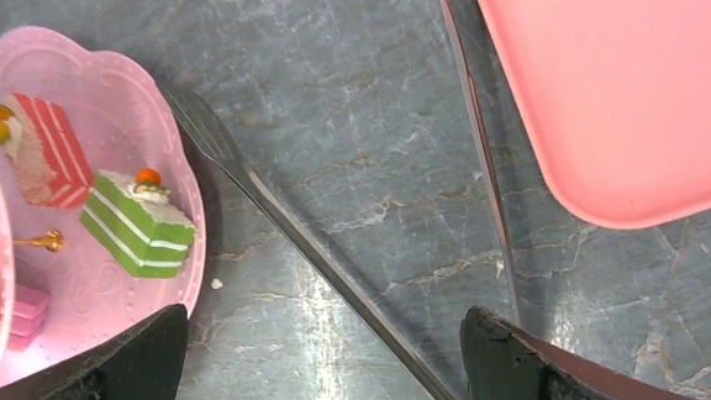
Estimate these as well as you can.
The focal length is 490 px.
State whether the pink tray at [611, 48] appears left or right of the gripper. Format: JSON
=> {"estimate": "right"}
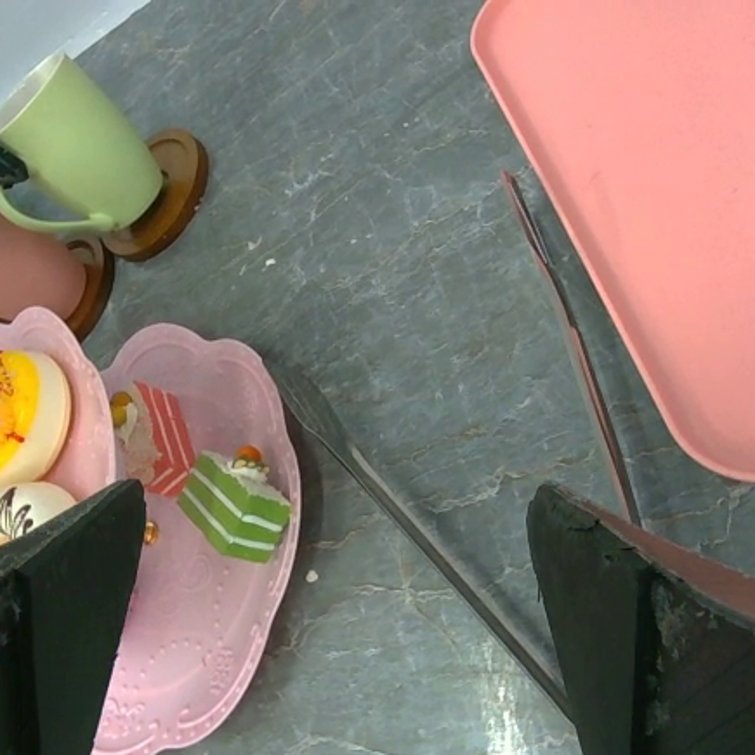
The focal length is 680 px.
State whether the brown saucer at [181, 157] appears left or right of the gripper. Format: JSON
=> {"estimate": "left"}
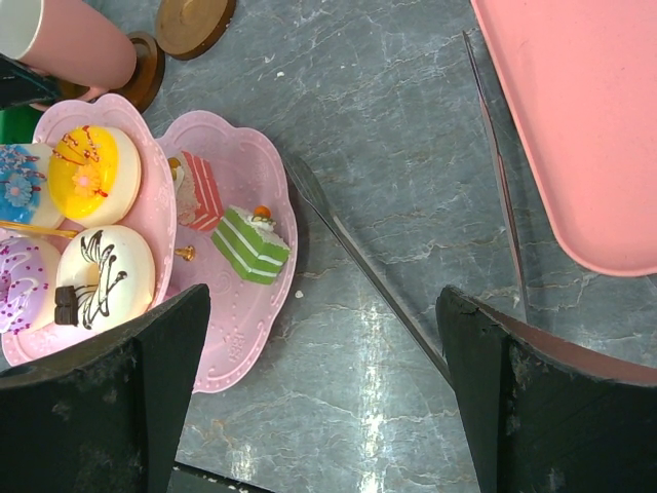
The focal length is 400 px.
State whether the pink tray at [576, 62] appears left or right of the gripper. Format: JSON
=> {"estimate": "right"}
